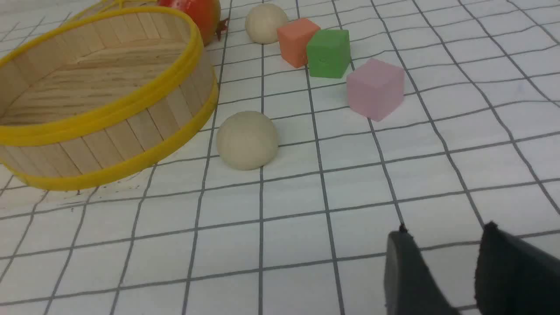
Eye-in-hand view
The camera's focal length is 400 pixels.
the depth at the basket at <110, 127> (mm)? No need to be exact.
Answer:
About 313 millimetres
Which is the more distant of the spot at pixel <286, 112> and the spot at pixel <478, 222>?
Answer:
The spot at pixel <286, 112>
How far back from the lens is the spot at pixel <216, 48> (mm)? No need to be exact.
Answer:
About 501 millimetres
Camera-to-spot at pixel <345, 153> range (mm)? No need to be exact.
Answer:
About 324 millimetres
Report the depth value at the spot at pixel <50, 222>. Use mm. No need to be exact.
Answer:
About 336 millimetres
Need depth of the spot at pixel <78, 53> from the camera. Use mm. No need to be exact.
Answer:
About 459 millimetres
